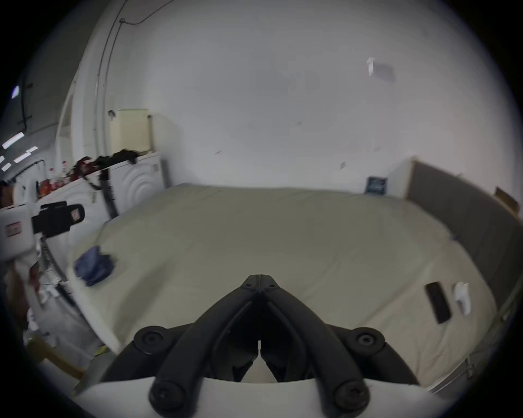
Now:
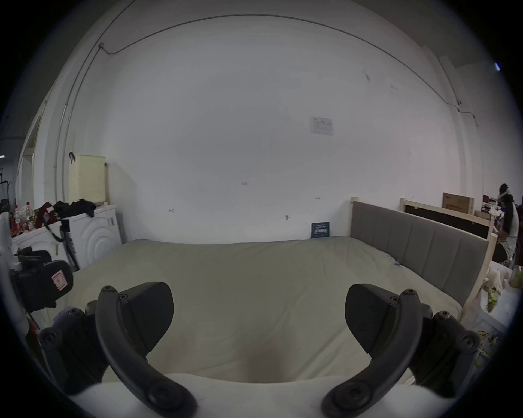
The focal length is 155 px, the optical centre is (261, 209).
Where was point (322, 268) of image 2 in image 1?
[378, 223]
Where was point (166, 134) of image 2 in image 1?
[211, 78]
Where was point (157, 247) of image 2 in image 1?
[201, 189]
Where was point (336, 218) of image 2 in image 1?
[395, 176]
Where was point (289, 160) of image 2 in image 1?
[347, 103]
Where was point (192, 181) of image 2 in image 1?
[240, 121]
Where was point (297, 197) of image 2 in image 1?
[354, 145]
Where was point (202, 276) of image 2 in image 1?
[245, 214]
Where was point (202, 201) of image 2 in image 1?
[251, 142]
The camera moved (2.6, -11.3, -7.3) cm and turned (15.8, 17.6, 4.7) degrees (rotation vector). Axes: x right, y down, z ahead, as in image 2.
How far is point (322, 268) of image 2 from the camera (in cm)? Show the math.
In image 1: (378, 223)
Lens distortion: too large to triangulate
Estimated depth ≈ 77.2 cm
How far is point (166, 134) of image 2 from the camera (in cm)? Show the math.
In image 1: (211, 78)
Lens distortion: too large to triangulate
Estimated depth ≈ 107.5 cm
